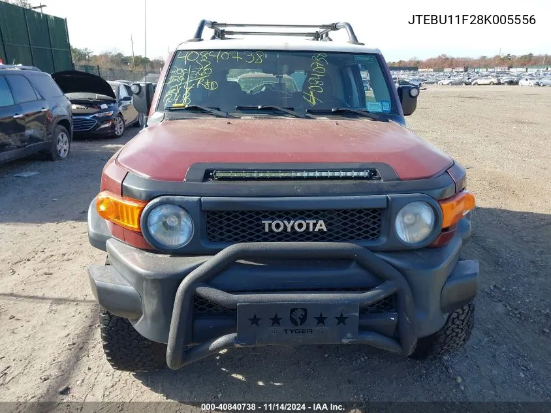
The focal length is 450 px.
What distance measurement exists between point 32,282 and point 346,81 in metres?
3.26

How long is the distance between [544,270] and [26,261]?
5075mm

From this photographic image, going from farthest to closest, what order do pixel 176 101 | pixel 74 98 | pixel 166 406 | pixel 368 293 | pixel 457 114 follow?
pixel 457 114, pixel 74 98, pixel 176 101, pixel 166 406, pixel 368 293

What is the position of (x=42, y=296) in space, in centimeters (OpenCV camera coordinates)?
(-197, 76, 375)

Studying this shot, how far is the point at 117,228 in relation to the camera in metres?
2.31

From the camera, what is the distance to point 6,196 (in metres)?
6.65

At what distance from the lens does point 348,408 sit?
8.46 feet

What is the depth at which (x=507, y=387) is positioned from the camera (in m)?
2.74

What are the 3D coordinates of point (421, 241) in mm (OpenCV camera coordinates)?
(731, 173, 2230)

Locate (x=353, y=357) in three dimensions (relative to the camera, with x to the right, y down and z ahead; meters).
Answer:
(0.53, 1.02, 3.00)

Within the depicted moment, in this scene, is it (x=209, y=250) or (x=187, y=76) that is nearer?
(x=209, y=250)

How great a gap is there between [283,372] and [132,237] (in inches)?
52.9

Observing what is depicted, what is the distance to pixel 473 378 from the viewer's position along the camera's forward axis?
2.83 m

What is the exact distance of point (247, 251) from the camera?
206 cm

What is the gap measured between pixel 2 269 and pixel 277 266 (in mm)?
3362

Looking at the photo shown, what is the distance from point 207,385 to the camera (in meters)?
2.74

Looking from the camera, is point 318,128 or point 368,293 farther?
point 318,128

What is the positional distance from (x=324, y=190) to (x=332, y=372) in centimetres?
136

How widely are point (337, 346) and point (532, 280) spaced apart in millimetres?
2167

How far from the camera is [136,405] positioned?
2.58 m

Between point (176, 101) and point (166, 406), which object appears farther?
point (176, 101)

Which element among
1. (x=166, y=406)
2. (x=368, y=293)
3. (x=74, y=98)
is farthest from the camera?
(x=74, y=98)

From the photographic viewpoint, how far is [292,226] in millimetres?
2162
